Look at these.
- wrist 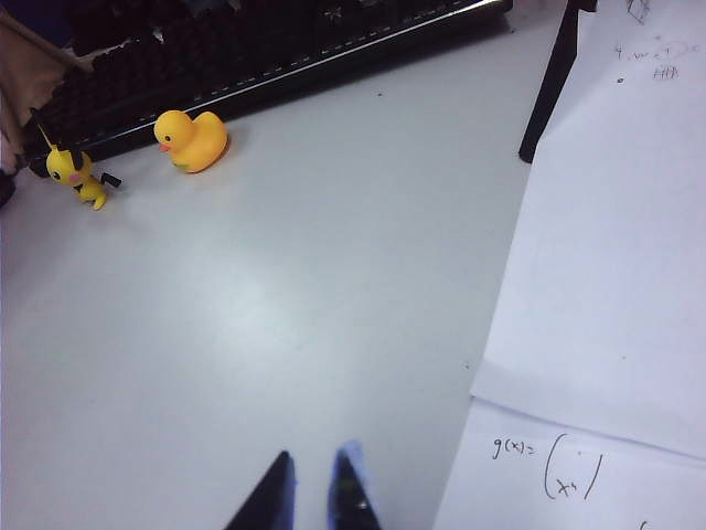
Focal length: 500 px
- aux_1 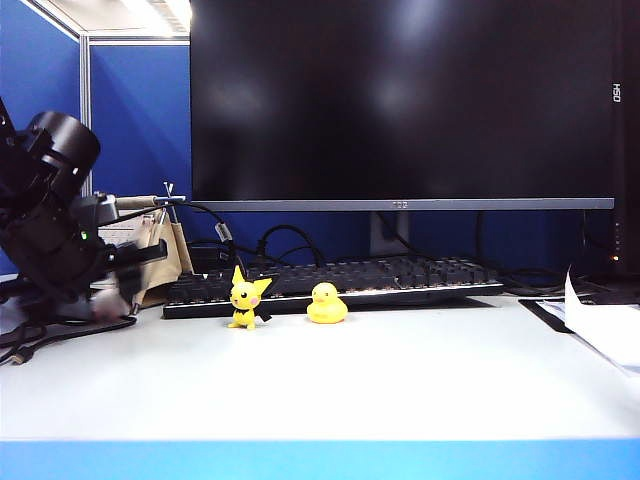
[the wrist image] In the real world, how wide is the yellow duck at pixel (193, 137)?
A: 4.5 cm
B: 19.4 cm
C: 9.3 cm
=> A
